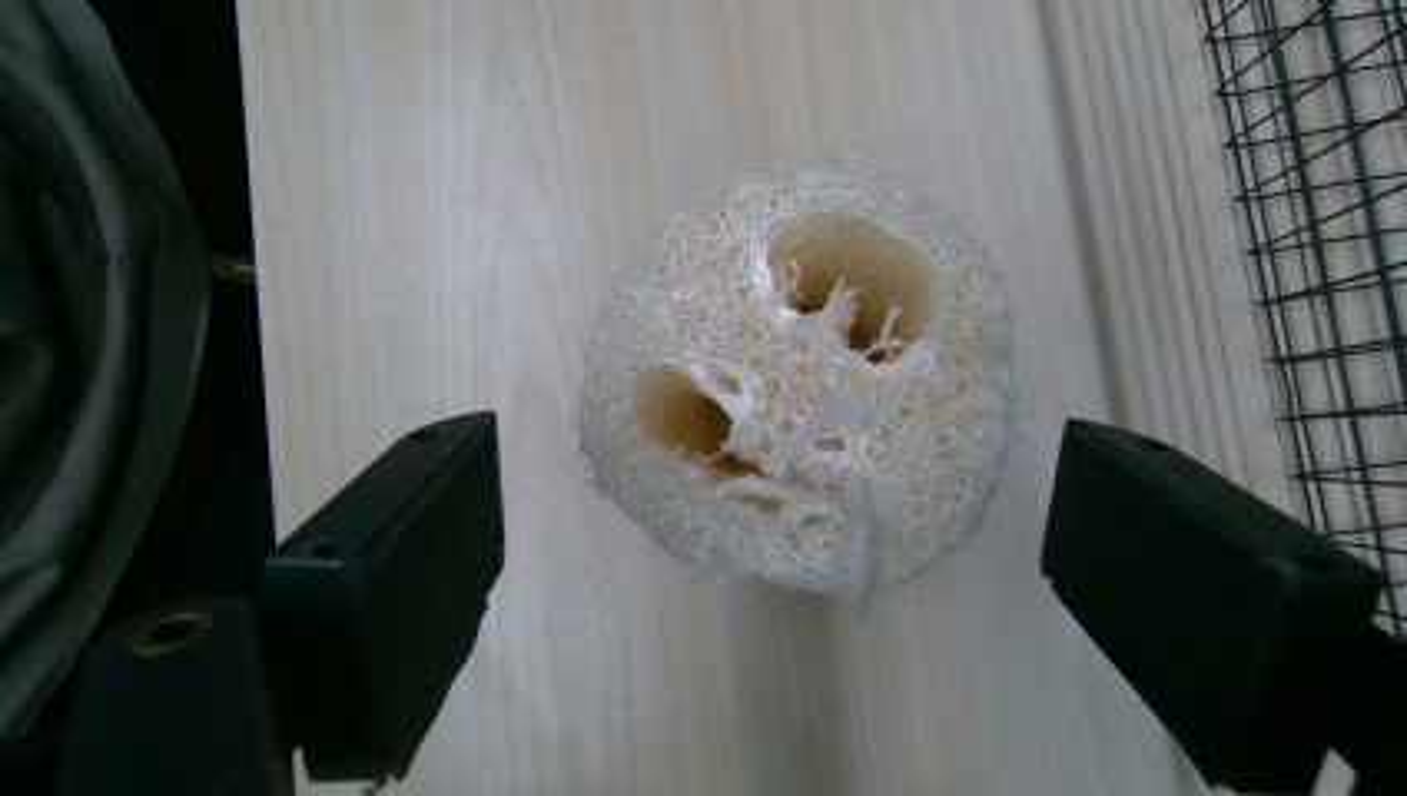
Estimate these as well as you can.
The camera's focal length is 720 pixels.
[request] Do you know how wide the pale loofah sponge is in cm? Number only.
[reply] 5.7
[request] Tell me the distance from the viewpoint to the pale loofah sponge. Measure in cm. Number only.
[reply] 9.7
